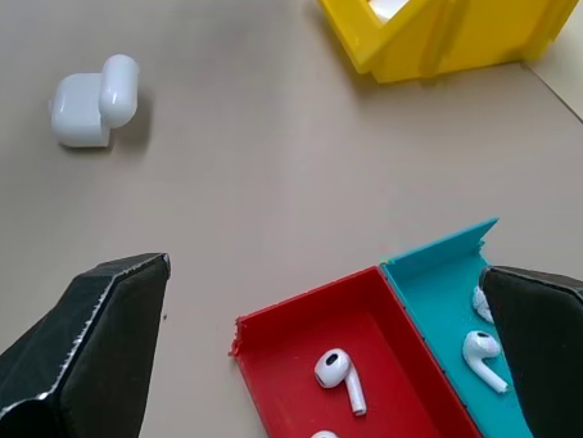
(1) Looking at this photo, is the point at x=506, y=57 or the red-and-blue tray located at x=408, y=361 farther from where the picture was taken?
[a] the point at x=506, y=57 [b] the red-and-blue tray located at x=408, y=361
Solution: [a]
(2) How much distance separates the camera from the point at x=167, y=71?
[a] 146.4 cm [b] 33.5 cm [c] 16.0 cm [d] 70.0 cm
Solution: [b]
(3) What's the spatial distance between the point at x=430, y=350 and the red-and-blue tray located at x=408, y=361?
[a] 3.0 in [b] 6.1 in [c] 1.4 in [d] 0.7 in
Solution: [d]
